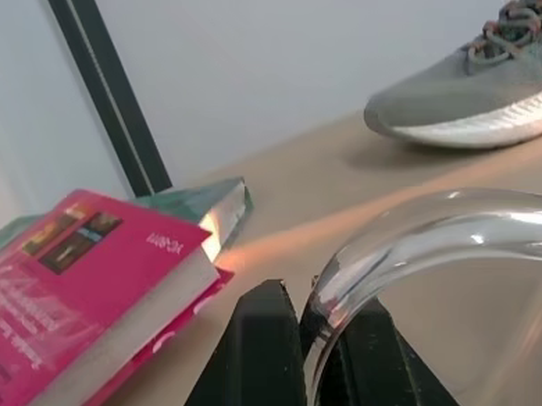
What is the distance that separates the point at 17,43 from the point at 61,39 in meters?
0.053

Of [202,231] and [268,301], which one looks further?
[202,231]

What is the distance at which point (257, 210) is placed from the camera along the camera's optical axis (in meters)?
0.426

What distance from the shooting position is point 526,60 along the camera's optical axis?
397 mm

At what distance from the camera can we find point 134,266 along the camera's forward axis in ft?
0.835

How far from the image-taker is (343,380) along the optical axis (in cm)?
6.7

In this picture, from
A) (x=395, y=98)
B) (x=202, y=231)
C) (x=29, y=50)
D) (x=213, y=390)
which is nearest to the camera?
(x=213, y=390)

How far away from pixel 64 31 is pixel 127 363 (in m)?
0.570

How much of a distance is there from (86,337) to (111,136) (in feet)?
1.723

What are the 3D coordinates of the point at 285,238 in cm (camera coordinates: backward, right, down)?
(-36.9, 1.0, 2.4)

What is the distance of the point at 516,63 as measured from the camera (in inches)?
15.72

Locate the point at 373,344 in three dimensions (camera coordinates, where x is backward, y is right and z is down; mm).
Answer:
(-71, 13, 18)

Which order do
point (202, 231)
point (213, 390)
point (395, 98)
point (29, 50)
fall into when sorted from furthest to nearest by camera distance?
point (29, 50), point (395, 98), point (202, 231), point (213, 390)

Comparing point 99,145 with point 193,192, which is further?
point 99,145

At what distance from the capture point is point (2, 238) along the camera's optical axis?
45.1cm

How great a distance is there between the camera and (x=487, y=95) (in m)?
0.387

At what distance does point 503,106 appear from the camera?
1.253 ft

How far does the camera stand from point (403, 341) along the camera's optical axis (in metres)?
0.073

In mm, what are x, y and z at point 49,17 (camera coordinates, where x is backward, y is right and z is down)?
(-679, -270, -226)

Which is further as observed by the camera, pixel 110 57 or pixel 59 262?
pixel 110 57

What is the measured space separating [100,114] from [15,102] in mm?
101

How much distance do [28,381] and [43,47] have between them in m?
0.563

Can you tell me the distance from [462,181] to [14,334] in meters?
0.282
